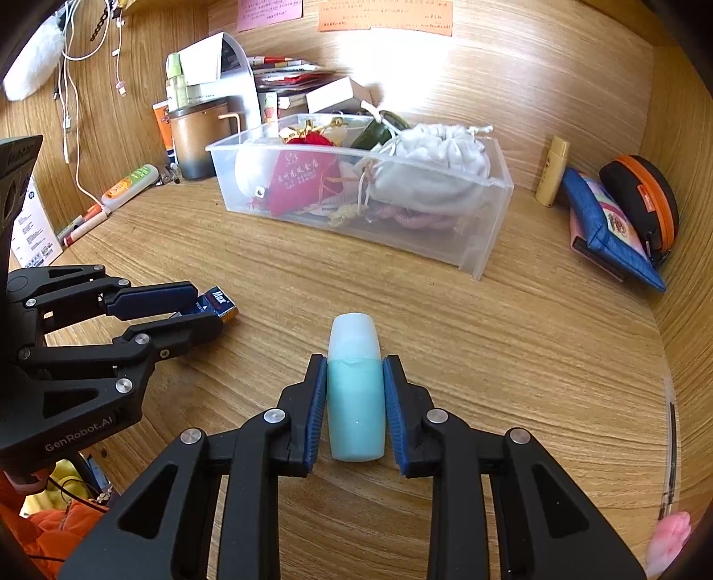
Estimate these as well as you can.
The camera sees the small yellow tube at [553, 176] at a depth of 26.5 cm.
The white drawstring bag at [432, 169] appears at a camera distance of 14.9 cm.
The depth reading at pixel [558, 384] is 12.7 cm.
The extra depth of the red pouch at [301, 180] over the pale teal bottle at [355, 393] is 9.2 cm.
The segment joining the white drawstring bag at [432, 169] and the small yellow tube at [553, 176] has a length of 25.8 cm.
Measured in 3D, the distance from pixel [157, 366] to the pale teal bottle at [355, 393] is 12.2 cm.
